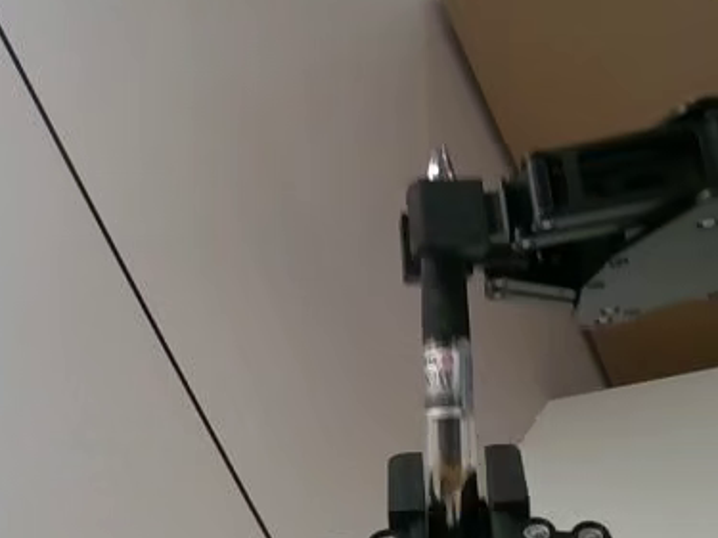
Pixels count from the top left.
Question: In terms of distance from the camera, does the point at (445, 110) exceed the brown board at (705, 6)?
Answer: Yep.

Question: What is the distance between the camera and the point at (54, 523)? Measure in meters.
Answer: 0.458 meters.

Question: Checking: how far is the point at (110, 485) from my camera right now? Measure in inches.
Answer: 19.2 inches.

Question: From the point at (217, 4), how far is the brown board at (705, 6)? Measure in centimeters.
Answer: 51.1 centimeters.

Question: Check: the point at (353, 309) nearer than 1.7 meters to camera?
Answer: Yep.

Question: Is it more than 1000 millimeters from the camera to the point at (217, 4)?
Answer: Nope.

